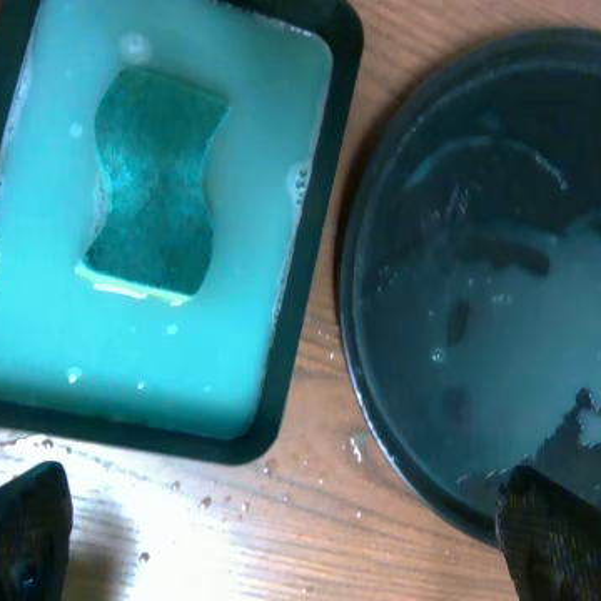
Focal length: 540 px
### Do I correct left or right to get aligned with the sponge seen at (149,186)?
left

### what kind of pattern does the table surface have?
It has a wood grain pattern with thin streaks running along it.

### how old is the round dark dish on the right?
Can't tell its age from a photo.

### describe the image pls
A top-down view of a wood-look surface with a dark rectangular tray of cloudy teal liquid holding a sponge, a wet round dark dish beside it, and dark gripper fingers at the bottom corners.

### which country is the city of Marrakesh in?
Marrakesh is in Morocco.

